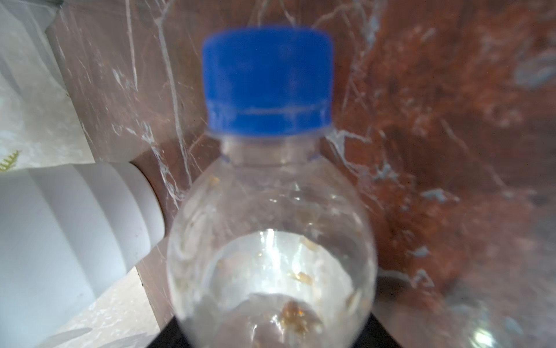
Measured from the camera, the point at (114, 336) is thirty-eight centimetres away.
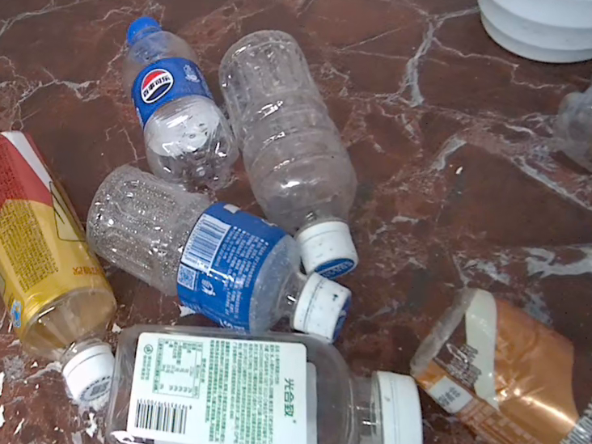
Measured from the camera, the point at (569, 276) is thirty-seven centimetres away.
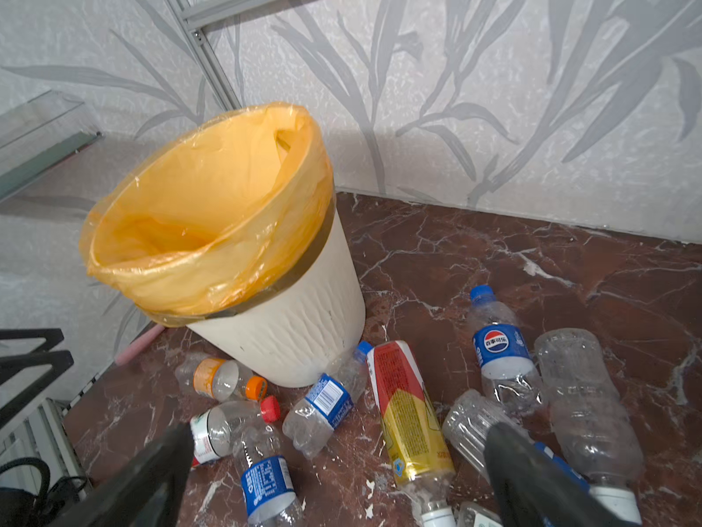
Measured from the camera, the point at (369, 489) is thirty-six centimetres away.
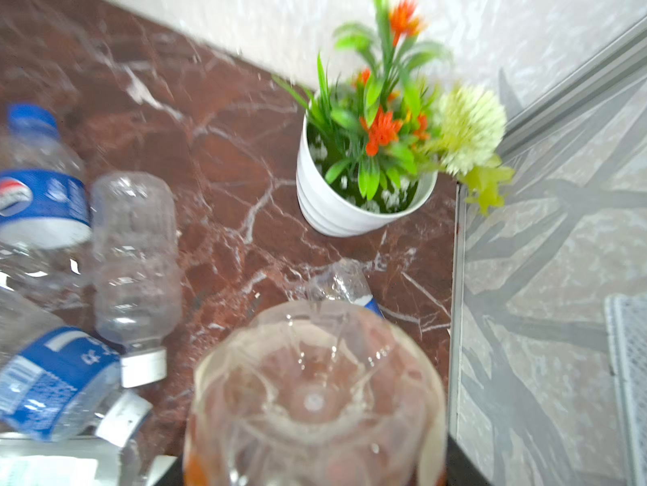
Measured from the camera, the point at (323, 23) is thirty-three centimetres away.
